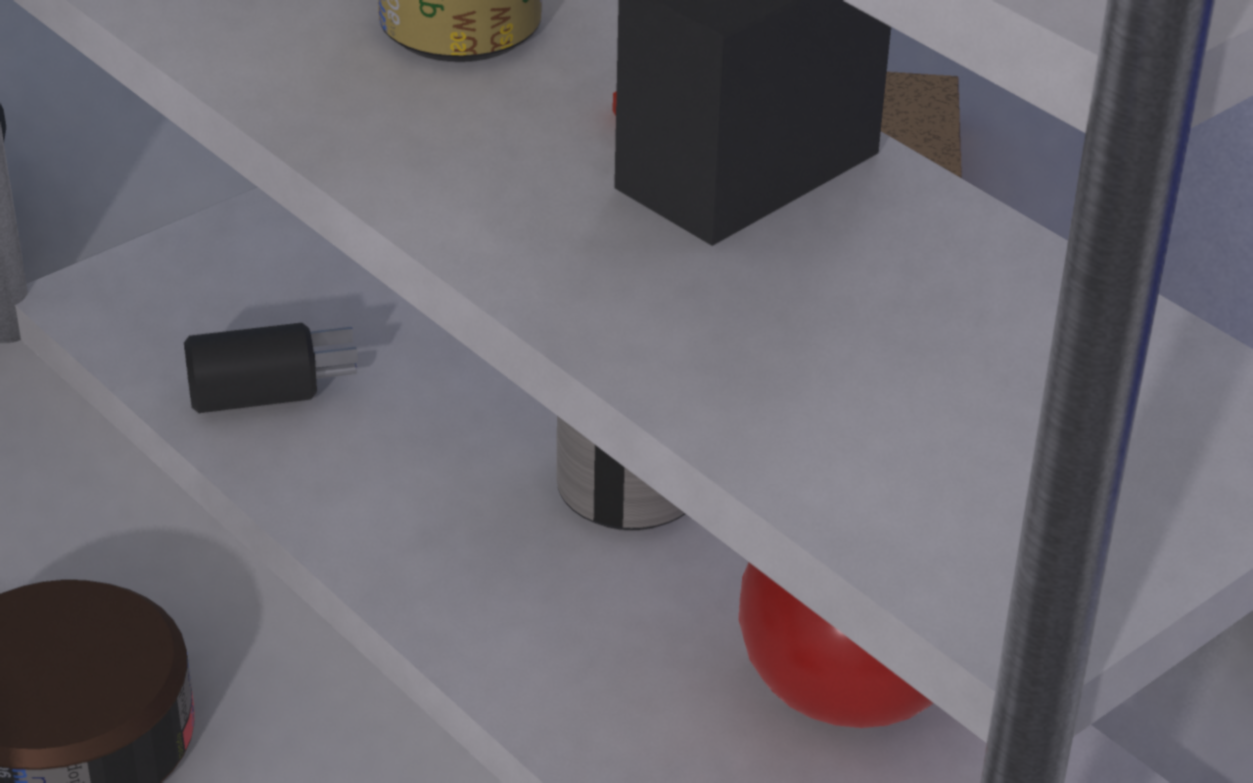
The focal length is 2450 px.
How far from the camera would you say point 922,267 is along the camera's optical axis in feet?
2.30

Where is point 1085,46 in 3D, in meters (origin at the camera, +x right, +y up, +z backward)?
(0.087, 0.066, -0.466)

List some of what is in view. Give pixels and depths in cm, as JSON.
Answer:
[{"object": "charger", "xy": [263, 365], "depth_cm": 89.8}]

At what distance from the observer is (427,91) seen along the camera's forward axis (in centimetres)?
77.1

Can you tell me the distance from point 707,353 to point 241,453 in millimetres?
281

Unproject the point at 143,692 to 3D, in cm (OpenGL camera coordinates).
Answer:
(-15.3, -9.5, -77.4)

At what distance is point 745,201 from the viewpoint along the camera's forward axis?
2.322 feet

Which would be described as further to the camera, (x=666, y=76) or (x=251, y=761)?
(x=251, y=761)

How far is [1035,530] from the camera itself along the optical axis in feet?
1.70

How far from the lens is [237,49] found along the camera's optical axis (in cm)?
78.9

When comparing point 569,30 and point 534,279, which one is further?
point 569,30

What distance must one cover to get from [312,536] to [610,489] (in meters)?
0.11

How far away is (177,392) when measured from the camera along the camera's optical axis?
92.2 cm

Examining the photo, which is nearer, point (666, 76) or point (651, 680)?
point (666, 76)

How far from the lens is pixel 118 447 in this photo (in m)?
0.92

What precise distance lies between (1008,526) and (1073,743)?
198 mm

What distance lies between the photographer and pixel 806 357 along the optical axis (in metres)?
0.67

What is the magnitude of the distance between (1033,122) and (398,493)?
392 mm
